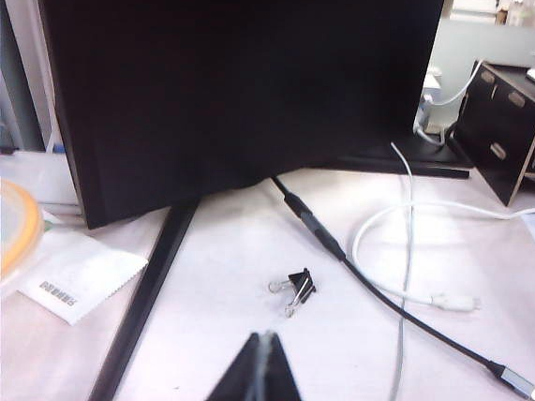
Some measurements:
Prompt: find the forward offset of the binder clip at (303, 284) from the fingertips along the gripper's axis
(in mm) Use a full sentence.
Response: Depth-wise, along the approach, the binder clip at (303, 284) lies in front of the fingers by 181 mm.

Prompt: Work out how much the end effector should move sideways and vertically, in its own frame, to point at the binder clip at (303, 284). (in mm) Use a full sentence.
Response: The sideways and vertical offset from the gripper's axis to the binder clip at (303, 284) is 4 mm right and 151 mm down.

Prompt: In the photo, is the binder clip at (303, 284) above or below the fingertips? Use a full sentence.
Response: The binder clip at (303, 284) appears above the fingertips in the photo.

